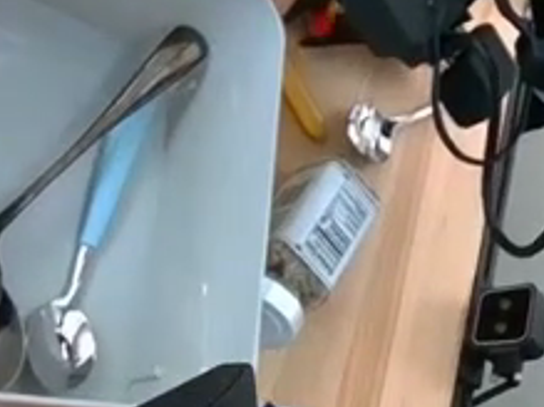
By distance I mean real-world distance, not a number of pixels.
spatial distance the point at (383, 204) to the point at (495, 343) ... 11.9cm
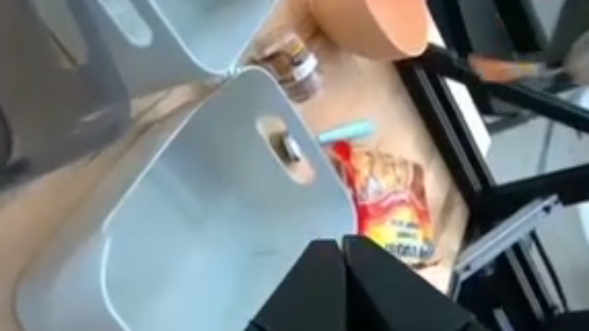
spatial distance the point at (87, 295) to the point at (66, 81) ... 11.3cm
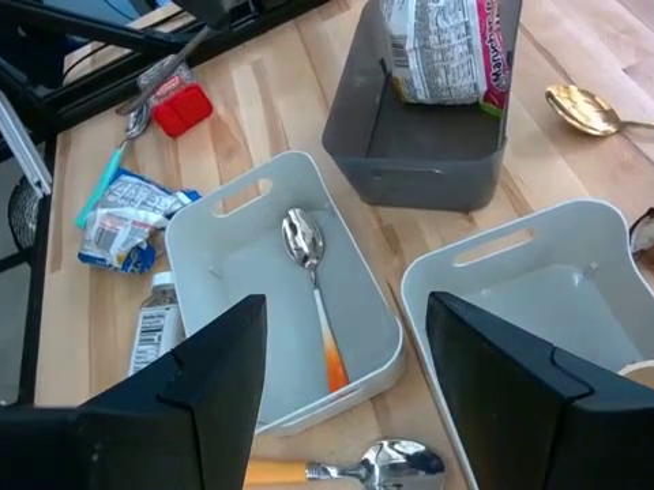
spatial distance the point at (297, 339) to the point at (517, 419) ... 31.0cm
